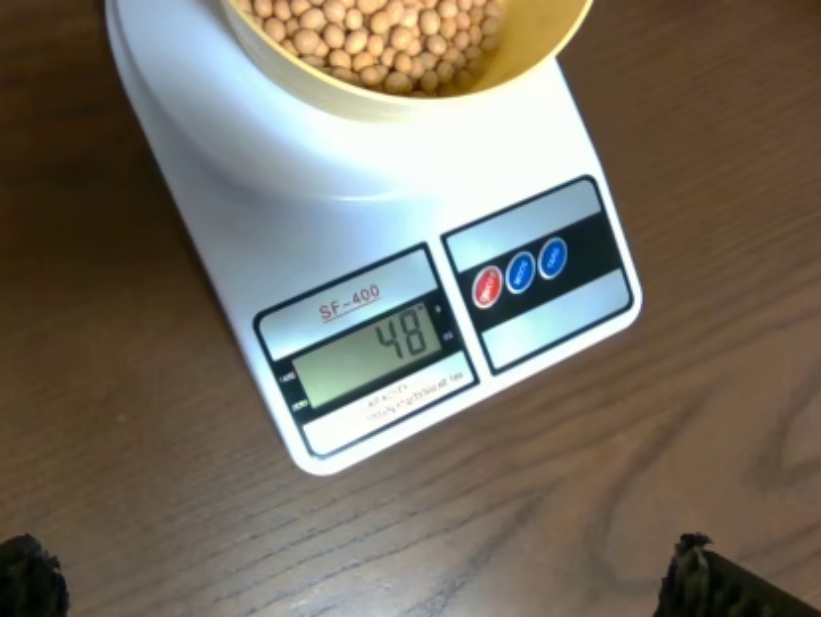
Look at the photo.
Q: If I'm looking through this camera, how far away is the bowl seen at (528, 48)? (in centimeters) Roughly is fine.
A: approx. 18 cm
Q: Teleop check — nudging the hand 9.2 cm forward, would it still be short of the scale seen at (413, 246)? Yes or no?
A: yes
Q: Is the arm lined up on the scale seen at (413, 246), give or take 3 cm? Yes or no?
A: yes
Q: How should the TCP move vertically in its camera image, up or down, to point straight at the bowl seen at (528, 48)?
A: up
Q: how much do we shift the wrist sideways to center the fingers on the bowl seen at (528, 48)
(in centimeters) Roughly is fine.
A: right by 5 cm
